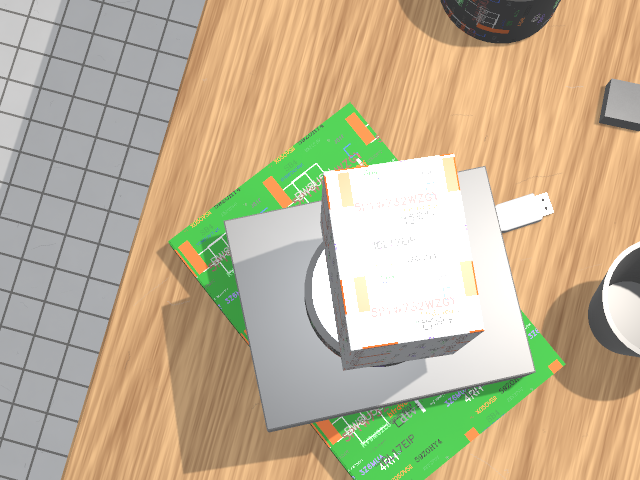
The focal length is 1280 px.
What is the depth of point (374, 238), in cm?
60.1
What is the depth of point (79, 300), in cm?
161.9
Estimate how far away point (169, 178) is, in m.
0.840
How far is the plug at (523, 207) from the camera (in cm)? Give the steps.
Real span ≈ 1.9 cm
Endpoints: (520, 197), (528, 224)
Apparent span = √((528 - 520)² + (224 - 197)²) = 28 px
Distance from the camera = focal length · real span / apparent span = 1280 · 1.9 / 28 = 86.9 cm
